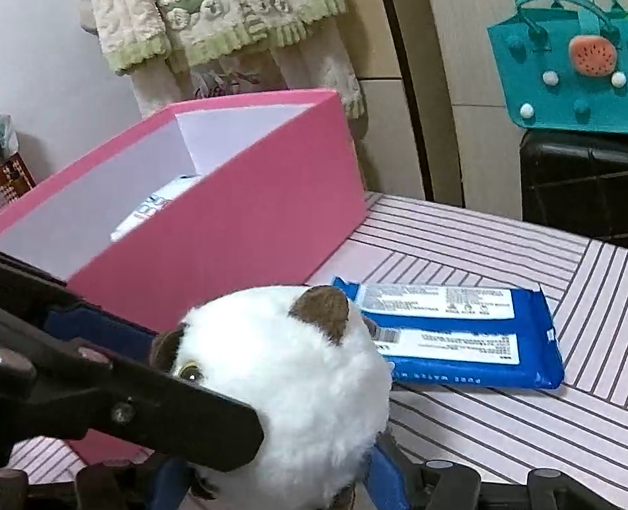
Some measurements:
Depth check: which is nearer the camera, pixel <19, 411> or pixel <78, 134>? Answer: Pixel <19, 411>.
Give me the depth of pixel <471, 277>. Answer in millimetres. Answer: 321 mm.
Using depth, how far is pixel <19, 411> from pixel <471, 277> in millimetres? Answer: 295 mm.
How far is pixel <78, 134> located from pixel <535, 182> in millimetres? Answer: 1344 mm.
